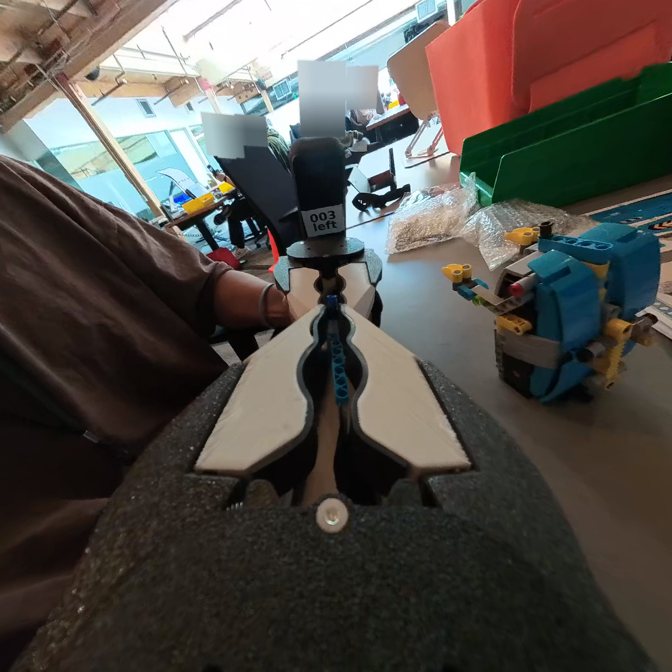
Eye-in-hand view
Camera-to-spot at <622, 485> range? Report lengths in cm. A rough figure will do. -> roughly 17 centimetres
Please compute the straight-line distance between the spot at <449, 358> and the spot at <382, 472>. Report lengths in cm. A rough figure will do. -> roughly 24 centimetres
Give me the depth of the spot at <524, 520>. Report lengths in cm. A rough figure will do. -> roughly 5 centimetres
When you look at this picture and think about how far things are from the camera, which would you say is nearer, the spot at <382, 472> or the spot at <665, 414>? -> the spot at <382, 472>
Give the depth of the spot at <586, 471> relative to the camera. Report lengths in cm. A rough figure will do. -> roughly 18 centimetres
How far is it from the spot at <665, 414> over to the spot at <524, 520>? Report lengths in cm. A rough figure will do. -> roughly 22 centimetres
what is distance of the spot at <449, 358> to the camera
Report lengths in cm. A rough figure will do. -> roughly 28 centimetres
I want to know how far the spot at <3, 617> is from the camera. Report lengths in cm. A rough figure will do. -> roughly 19 centimetres
